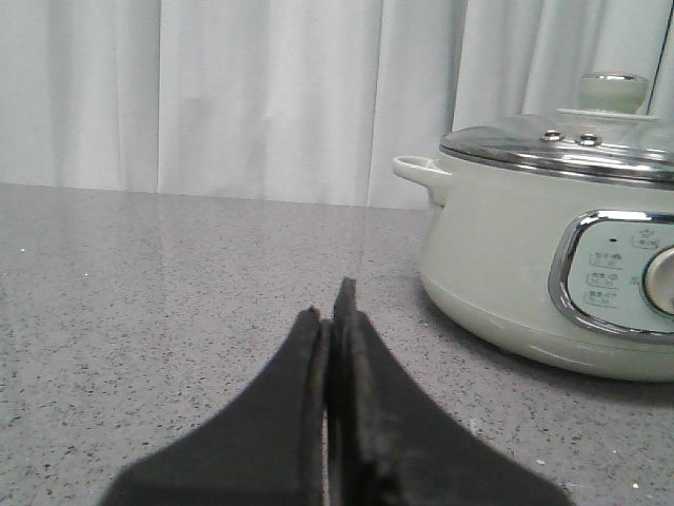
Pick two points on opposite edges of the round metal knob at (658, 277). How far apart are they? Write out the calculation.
Physical span ≈ 3.0 cm
Edges: (658, 254), (658, 309)
Apparent span = 309 - 254 = 55 px
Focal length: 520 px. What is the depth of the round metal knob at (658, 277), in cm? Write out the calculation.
Distance = focal length × physical span / apparent span = 520 × 3.0 / 55 = 28.4 cm
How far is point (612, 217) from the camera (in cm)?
28.8
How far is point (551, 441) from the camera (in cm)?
27.3
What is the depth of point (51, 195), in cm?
72.1
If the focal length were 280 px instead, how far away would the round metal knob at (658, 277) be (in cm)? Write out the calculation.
Distance = focal length × physical span / apparent span = 280 × 3.0 / 55 = 15.3 cm
